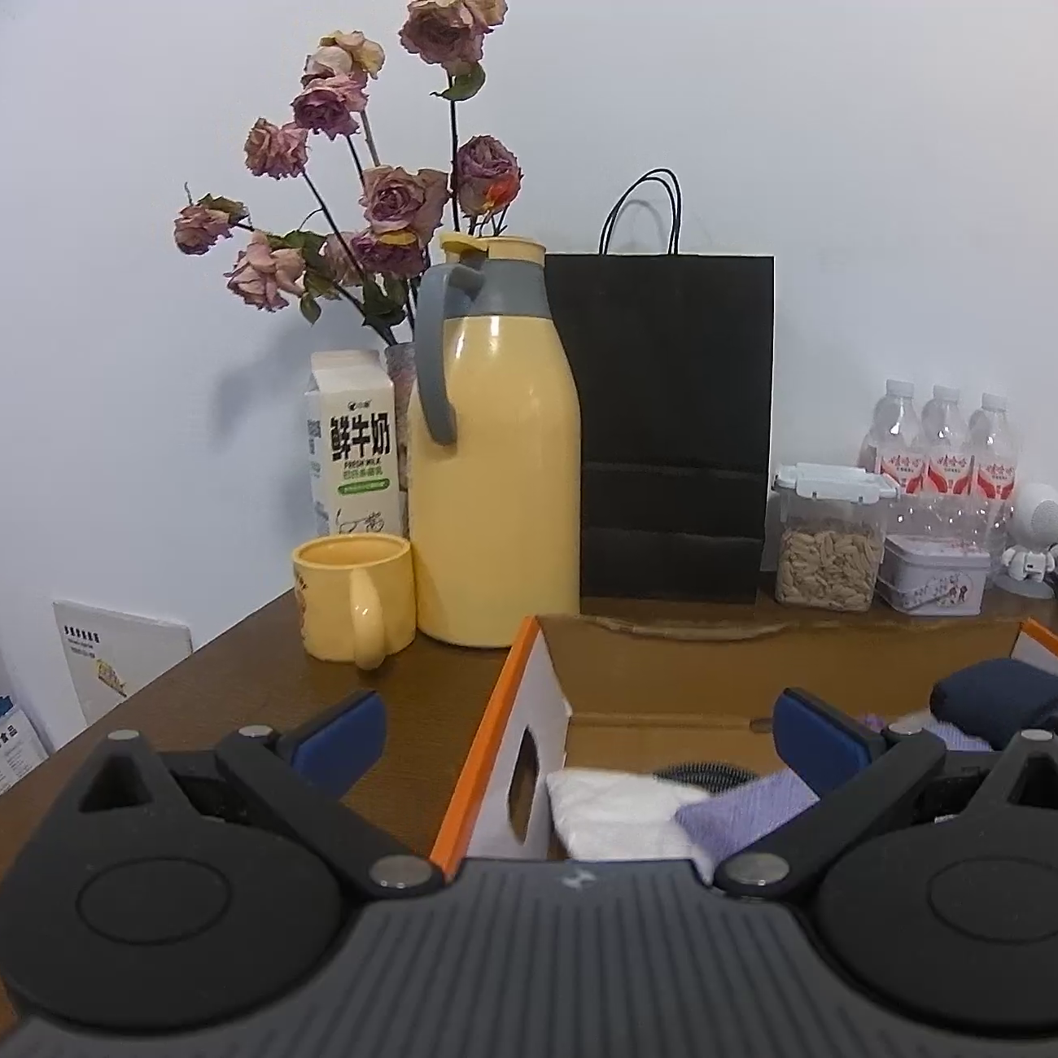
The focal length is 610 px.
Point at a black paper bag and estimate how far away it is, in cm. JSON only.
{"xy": [675, 422], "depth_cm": 55.1}
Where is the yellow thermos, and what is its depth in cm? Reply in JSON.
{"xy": [494, 463], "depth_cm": 43.4}
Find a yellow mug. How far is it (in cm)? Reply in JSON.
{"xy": [354, 597], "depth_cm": 38.9}
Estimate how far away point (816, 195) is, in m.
0.571
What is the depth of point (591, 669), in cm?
35.1
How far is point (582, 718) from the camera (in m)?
0.357
